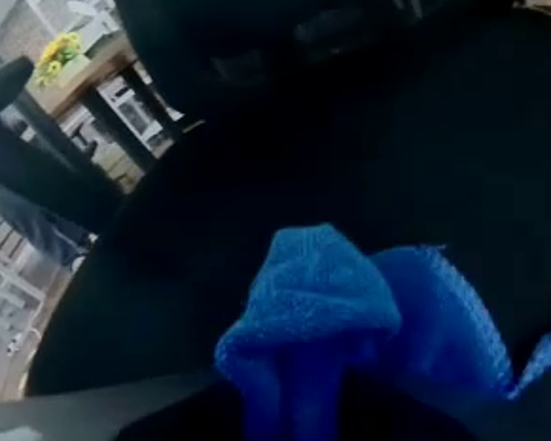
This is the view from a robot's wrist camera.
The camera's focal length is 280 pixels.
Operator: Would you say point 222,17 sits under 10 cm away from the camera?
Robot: No.
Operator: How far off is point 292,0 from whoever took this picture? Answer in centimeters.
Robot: 26 cm.
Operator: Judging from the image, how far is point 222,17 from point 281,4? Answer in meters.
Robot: 0.07 m.
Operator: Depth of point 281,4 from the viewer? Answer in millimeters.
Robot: 267 mm.
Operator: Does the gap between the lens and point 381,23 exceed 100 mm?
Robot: Yes.
